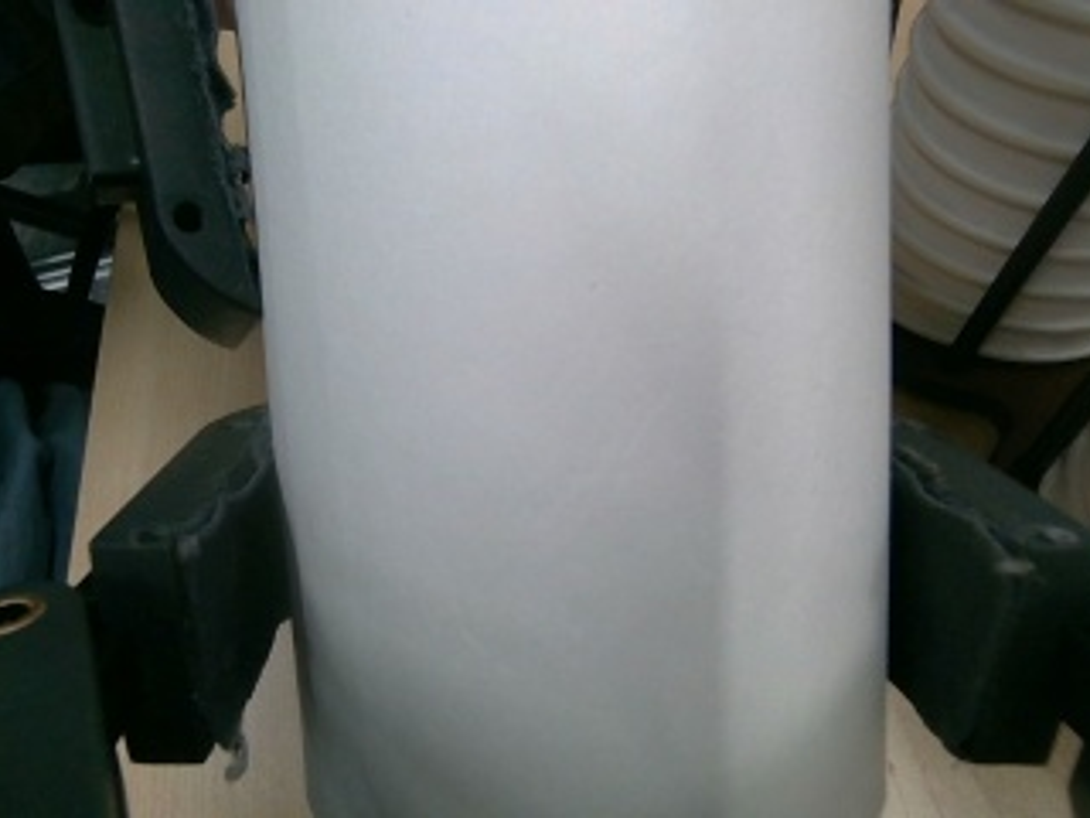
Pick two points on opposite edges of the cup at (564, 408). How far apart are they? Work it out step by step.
True span ~ 6.2 cm
Opposite edges: (270, 408), (890, 408)
Span in the image = 890 - 270 = 620 px
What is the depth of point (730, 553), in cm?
6.3
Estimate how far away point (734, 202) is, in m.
0.059
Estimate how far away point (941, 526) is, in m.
0.071
